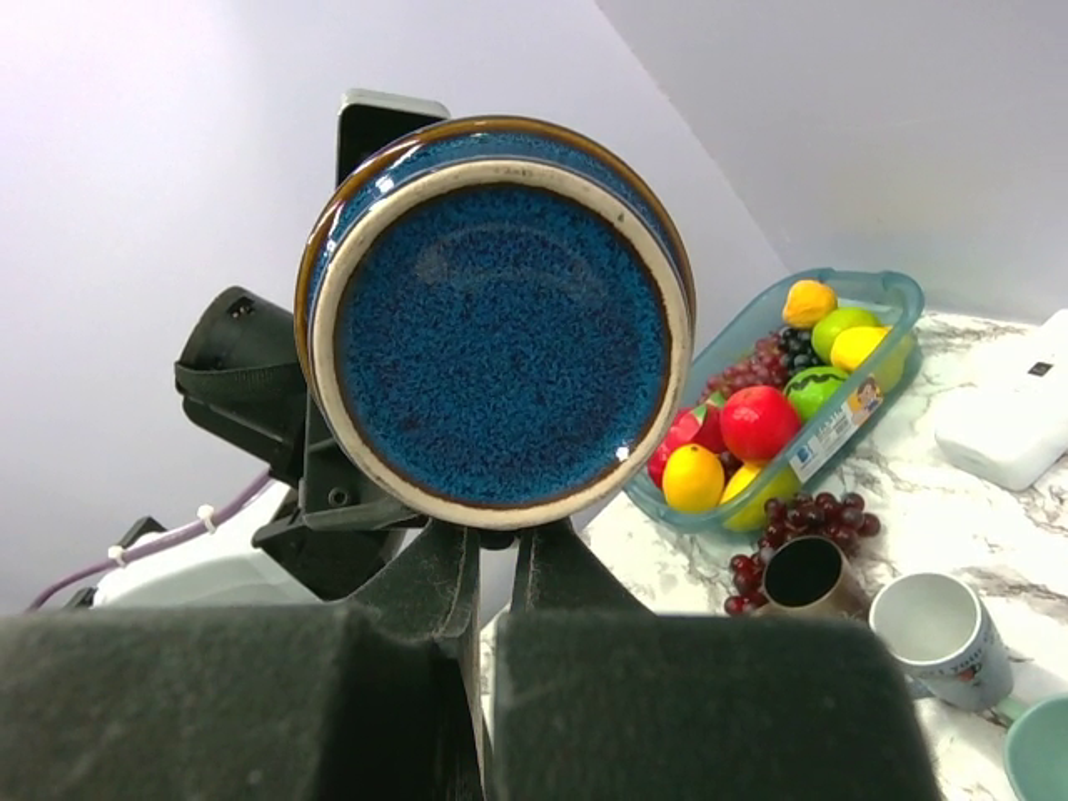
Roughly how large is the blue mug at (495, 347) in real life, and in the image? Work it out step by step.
Actual size ≈ 6.4 cm
Endpoints: (495, 117), (495, 528)
Size in the image = 528 - 117 = 411 px
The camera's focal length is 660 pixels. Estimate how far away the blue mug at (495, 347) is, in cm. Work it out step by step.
Distance = focal length × actual size / size in the image = 660 × 6.4 / 411 = 10.3 cm
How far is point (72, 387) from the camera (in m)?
0.718
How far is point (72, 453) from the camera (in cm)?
73.3
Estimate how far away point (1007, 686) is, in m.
0.429
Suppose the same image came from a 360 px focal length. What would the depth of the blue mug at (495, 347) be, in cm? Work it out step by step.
Distance = focal length × actual size / size in the image = 360 × 6.4 / 411 = 5.6 cm
